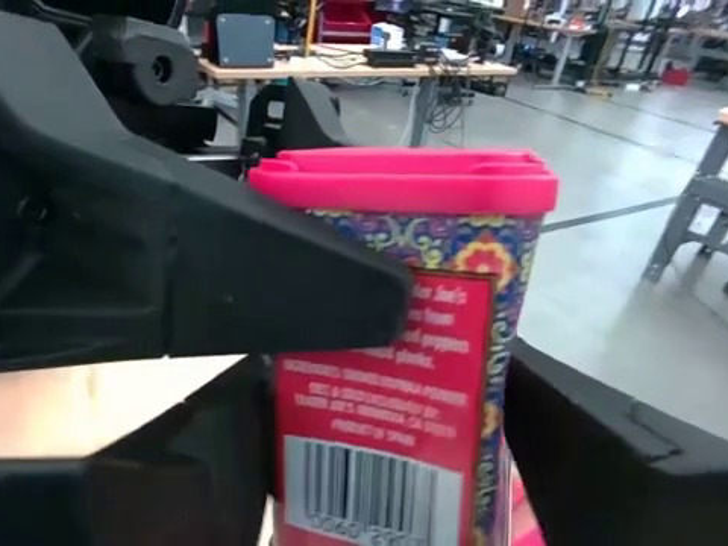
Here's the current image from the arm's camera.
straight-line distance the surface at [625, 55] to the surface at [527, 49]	1.23 metres
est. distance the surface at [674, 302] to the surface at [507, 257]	2.66 metres
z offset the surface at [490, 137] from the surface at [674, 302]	1.85 metres
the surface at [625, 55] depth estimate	6.27 metres
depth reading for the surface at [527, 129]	4.54 metres
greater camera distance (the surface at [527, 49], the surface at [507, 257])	The surface at [527, 49]
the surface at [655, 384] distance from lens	1.82 metres
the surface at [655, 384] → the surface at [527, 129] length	3.24 metres
